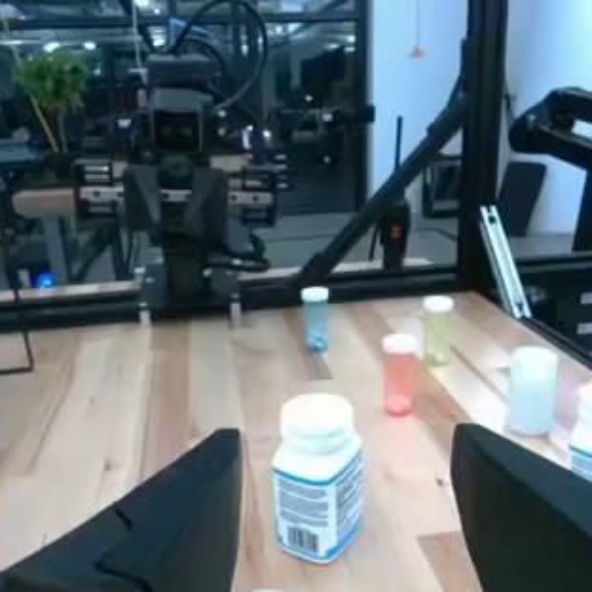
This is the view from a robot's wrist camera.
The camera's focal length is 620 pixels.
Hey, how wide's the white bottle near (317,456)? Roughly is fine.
2in.
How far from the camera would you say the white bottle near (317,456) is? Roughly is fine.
13in.
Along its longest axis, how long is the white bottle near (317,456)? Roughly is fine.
4in.
